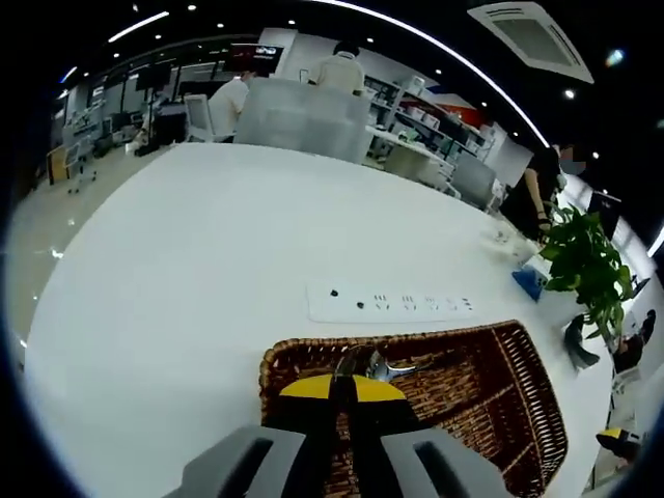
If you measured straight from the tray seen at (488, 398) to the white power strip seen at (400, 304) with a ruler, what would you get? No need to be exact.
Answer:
Best guess: 162 millimetres.
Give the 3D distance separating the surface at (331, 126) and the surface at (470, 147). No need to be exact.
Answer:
It comes to 5124 millimetres.
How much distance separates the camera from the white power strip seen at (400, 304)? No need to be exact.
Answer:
276 millimetres.
